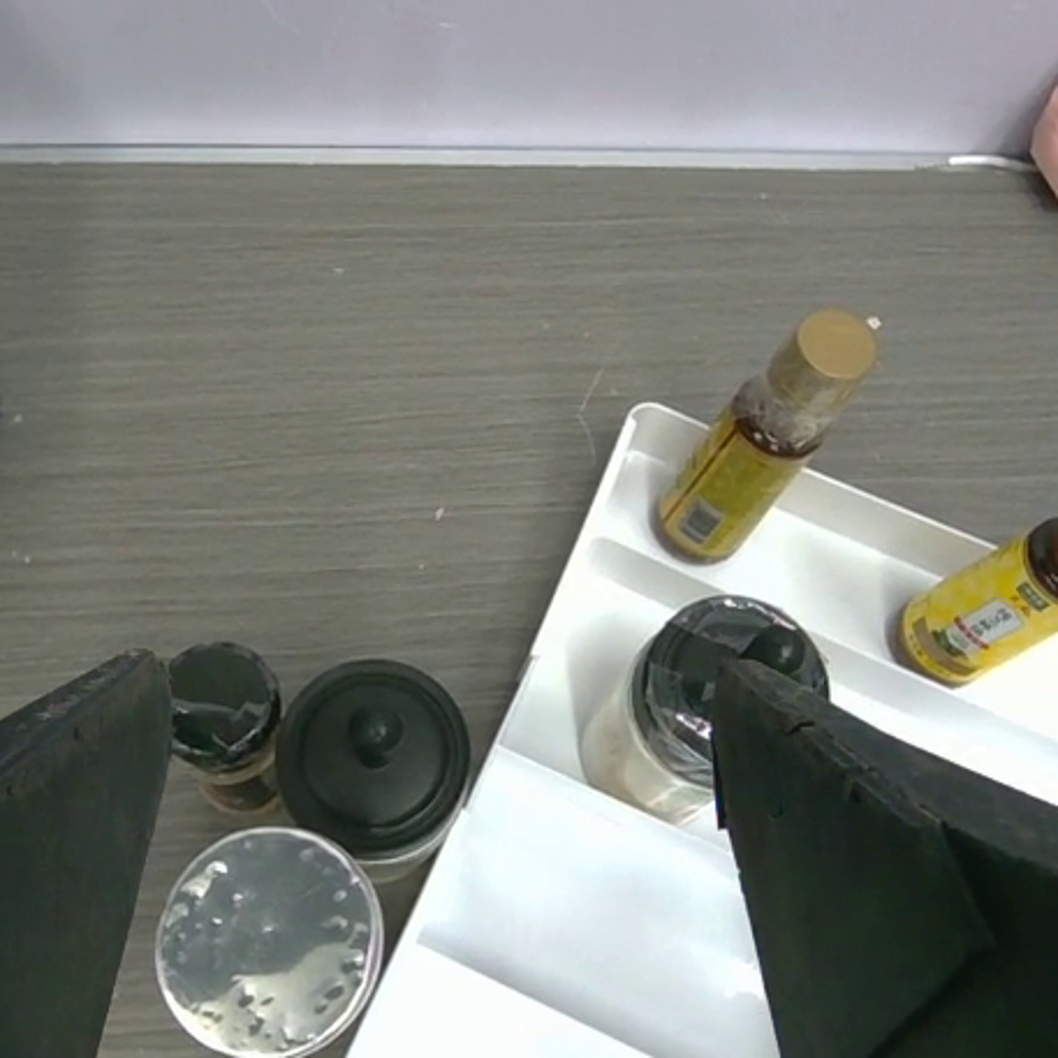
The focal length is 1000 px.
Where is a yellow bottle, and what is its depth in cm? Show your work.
Position in the image: (728, 480)
Edges: (728, 403), (807, 462)
Apparent size = √((807 - 728)² + (462 - 403)²) = 99 px
True size ≈ 3.7 cm
Distance from the camera = focal length · true size / apparent size = 1000 · 3.7 / 99 = 37.4 cm
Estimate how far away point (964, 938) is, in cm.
7.6
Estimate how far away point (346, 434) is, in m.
0.481
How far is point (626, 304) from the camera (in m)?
0.524
